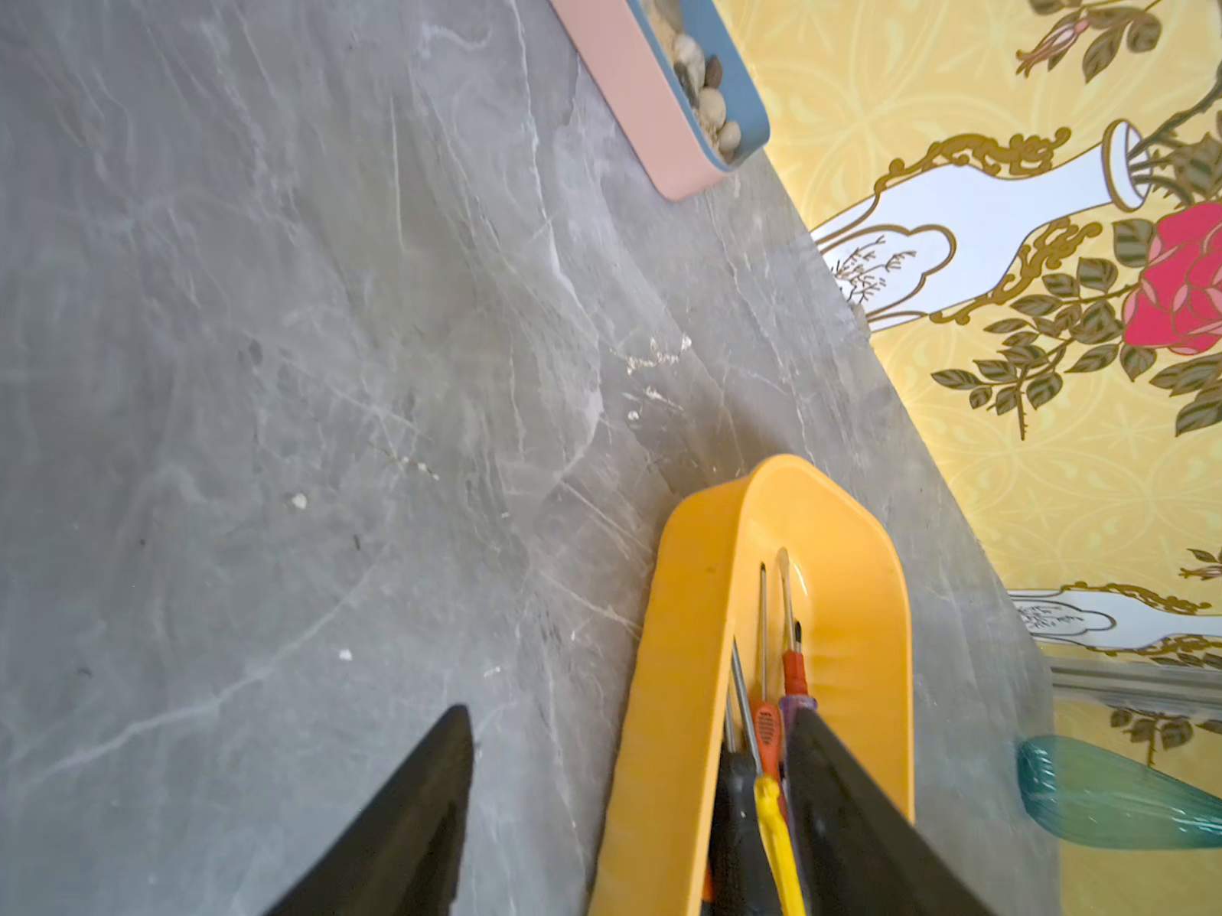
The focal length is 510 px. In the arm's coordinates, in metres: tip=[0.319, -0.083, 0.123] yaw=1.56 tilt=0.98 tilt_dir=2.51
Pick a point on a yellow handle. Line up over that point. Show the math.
Yellow handle: at (768, 792)
Spot straight below the gripper: (404, 670)
Offset right in the image ≈ 0.161 m
Offset up in the image ≈ -0.059 m
Image right, in the arm's axes = (cos(yaw), sin(yaw)) = (cos(1.56), sin(1.56)) = (0.011, 1.000)
Image up, in the arm's axes = (-sin(yaw), cos(yaw)) = (-1.000, 0.011)
Move = offset right × image right + offset up × image up = 0.161 × (0.011, 1.000) + (-0.059) × (-1.000, 0.011) = (0.061, 0.160) m
New position = tip + move = (0.319, -0.083) + (0.061, 0.160) = (0.380, 0.077) m
Length of the move = √(0.061² + 0.160²) = 0.171 m
Lined up already (within 0.02 m)? 0.171 ≥ 0.02, so no
